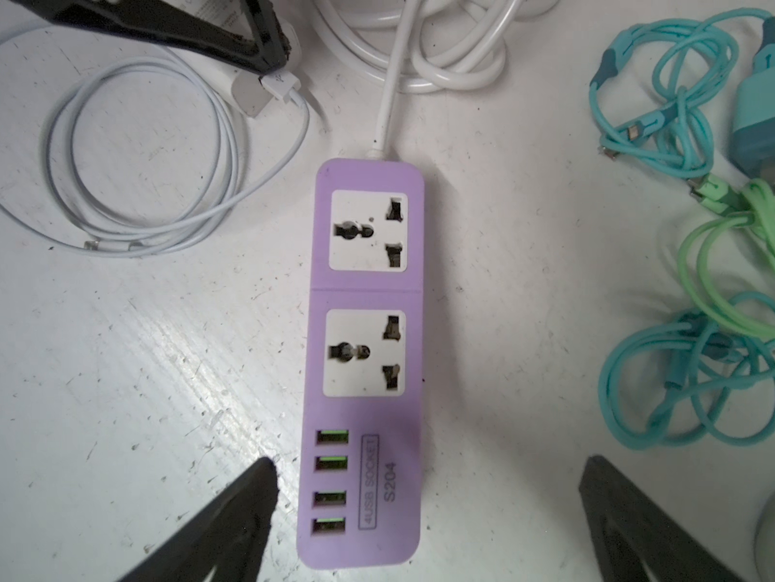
Is the purple power strip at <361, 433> positioned to the left or right of the gripper in this frame? left
How far do I shift left or right to line up with the plug at <774, 136>? 183 millimetres right
How far is the plug at <774, 136> from the tool's pointing line, up or down, in the wrist camera image? 76 millimetres up
Report the distance the plug at <774, 136> lies ahead of the fingertips along the gripper's heading. 124 millimetres
How far is the purple power strip from me, looking through this camera? 134 millimetres
